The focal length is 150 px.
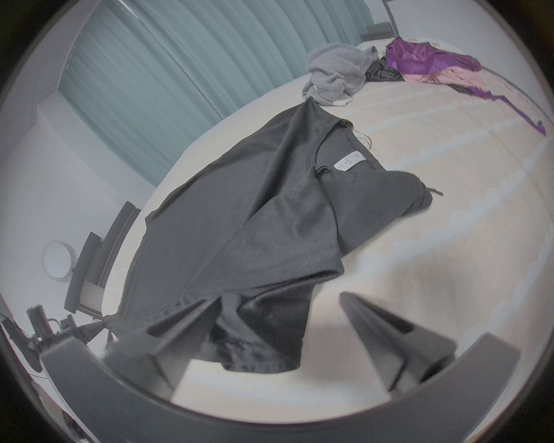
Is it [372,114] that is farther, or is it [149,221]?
[149,221]

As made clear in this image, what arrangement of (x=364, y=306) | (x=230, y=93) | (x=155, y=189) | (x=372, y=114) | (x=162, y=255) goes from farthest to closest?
(x=155, y=189), (x=230, y=93), (x=162, y=255), (x=372, y=114), (x=364, y=306)

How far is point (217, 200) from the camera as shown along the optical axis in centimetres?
23.4

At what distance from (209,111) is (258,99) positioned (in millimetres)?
706

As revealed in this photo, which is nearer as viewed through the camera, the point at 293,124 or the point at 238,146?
the point at 293,124

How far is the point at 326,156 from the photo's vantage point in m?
0.17

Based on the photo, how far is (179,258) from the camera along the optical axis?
0.655 ft

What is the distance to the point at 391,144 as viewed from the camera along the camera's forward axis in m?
0.13

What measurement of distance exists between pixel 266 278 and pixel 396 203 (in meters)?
0.12

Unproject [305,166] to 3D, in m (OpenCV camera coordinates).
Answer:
(0.035, -0.065, 0.169)

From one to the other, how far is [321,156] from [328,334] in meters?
0.18

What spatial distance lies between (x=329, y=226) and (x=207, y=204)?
0.21 metres

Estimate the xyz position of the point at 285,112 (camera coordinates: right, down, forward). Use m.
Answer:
(0.018, -0.221, 0.259)

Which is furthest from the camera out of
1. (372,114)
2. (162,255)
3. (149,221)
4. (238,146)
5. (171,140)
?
(171,140)

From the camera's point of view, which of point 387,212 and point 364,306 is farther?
point 387,212

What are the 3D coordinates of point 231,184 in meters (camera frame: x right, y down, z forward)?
(-0.075, -0.063, 0.238)

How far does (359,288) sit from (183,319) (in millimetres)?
106

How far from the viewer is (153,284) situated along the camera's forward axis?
204 millimetres

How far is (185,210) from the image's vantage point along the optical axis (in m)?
0.28

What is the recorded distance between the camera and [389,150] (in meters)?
0.13

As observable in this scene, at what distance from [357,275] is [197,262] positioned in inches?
7.00

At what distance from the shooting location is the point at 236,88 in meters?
1.05

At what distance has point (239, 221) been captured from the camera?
17.3 centimetres
